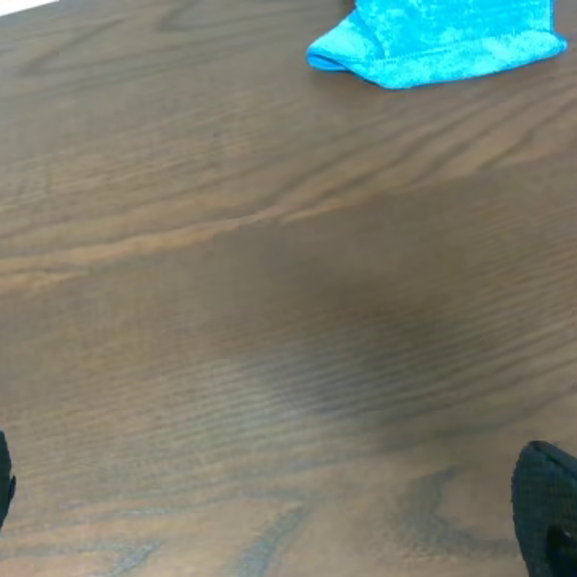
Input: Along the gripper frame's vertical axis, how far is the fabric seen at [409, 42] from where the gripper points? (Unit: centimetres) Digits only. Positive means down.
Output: -7.7
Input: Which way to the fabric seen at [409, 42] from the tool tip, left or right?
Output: right
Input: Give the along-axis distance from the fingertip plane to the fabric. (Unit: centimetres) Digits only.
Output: 37.9
